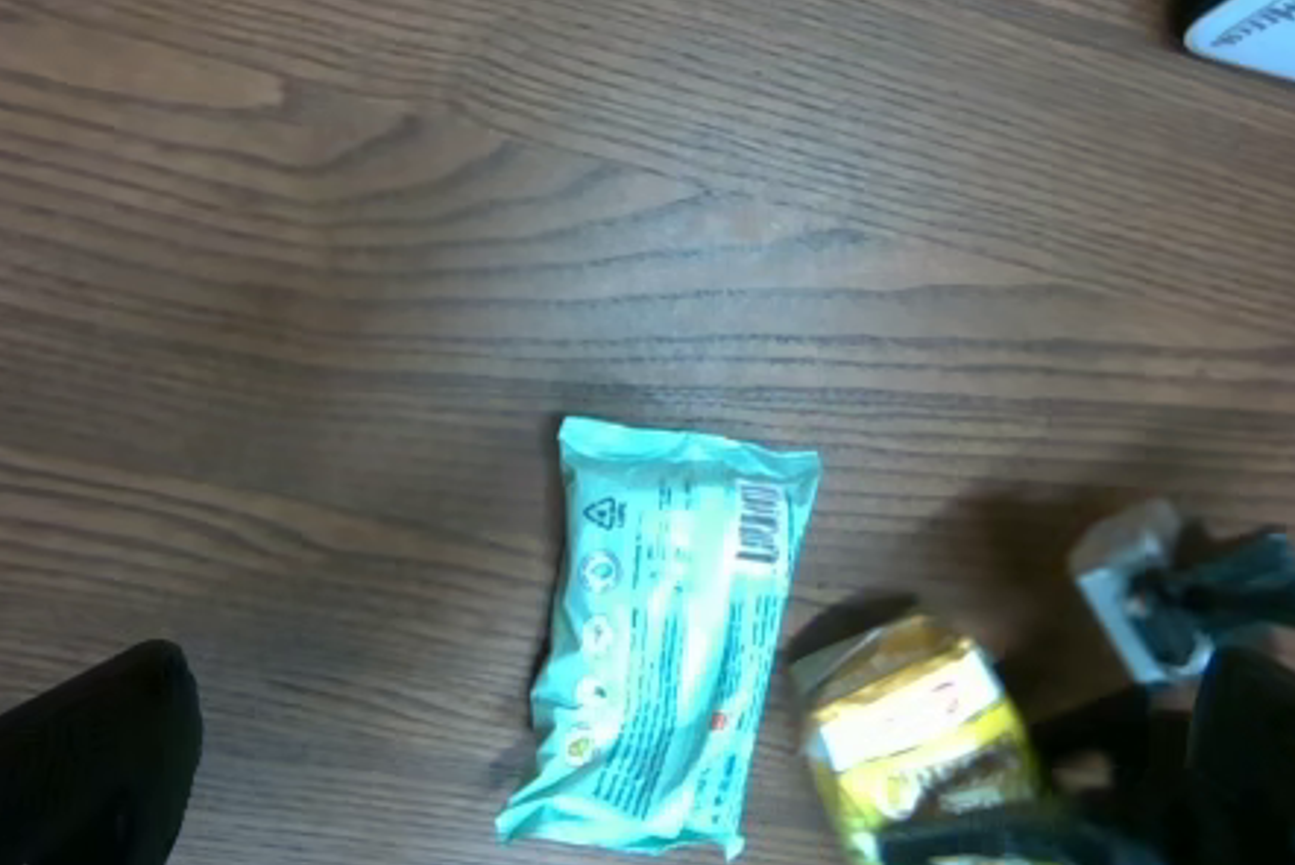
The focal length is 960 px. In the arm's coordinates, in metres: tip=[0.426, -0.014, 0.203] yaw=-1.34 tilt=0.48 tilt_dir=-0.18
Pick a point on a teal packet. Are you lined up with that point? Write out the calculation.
Teal packet: at (687, 502)
Spot straight below the gripper: (543, 458)
Offset right in the picture ≈ 0.041 m
Offset up in the picture ≈ -0.012 m
Picture right, in the arm's axes = (cos(yaw), sin(yaw)) = (cos(-1.34), sin(-1.34)) = (0.229, -0.973)
Picture up, in the arm's axes = (-sin(yaw), cos(yaw)) = (0.973, 0.229)
Move = offset right × picture right + offset up × picture up = 0.041 × (0.229, -0.973) + (-0.012) × (0.973, 0.229) = (-0.002, -0.043) m
Target = tip + move = (0.426, -0.014) + (-0.002, -0.043) = (0.424, -0.057) m
Length of the move = √((-0.002)² + (-0.043)²) = 0.043 m
Lined up (within 0.02 m)? 0.043 ≥ 0.02, so no
